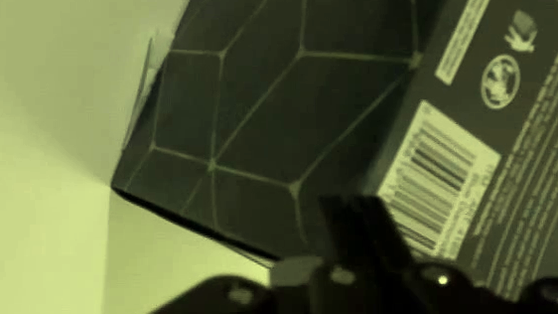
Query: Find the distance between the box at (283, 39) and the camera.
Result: I'd say 22.5 cm.
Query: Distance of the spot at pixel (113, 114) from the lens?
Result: It's about 26.6 cm away.
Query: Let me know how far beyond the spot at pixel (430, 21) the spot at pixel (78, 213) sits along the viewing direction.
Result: 8.4 cm, approximately.
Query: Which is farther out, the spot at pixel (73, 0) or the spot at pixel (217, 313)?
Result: The spot at pixel (73, 0) is the farther one.
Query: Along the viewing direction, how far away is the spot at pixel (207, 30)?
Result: It's 26.2 cm away.
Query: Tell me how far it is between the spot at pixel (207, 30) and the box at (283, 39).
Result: That's roughly 4.7 cm.
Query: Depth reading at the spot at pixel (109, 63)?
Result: Maybe 26.4 cm.
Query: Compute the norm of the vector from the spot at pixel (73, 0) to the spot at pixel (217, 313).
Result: Looks like 17.3 cm.
